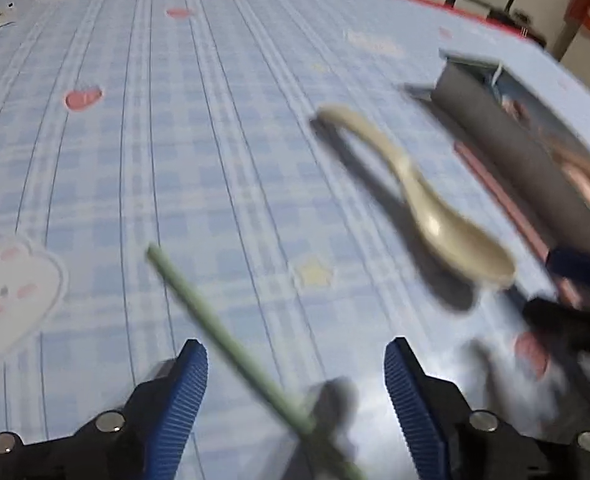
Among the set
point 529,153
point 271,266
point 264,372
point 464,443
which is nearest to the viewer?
point 464,443

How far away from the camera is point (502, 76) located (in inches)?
11.96

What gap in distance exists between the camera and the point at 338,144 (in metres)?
0.221

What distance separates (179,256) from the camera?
0.152 m

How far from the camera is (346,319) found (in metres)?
0.152

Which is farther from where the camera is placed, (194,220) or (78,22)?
(78,22)

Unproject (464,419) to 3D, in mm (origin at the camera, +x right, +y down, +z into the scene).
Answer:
(39, 41, 76)

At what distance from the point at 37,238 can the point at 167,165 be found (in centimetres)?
7.3

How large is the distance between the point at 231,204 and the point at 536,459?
0.153 metres

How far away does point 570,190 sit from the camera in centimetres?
20.2

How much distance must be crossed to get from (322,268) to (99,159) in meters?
0.123

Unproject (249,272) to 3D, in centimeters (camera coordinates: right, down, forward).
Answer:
(-1.8, 1.3, 15.5)

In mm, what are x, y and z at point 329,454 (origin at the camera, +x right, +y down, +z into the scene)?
(12, 73, 117)

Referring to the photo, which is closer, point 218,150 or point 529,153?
point 218,150

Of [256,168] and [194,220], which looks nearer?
[194,220]

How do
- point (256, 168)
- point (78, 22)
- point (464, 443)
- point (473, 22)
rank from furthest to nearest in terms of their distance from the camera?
1. point (473, 22)
2. point (78, 22)
3. point (256, 168)
4. point (464, 443)

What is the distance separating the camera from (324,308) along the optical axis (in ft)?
0.501

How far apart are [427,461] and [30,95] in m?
0.277

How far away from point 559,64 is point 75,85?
221.1 centimetres

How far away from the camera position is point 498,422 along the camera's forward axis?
0.072 meters

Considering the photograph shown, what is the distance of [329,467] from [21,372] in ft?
0.376

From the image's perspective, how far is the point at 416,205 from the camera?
0.608ft

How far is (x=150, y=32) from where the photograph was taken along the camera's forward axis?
0.880 ft
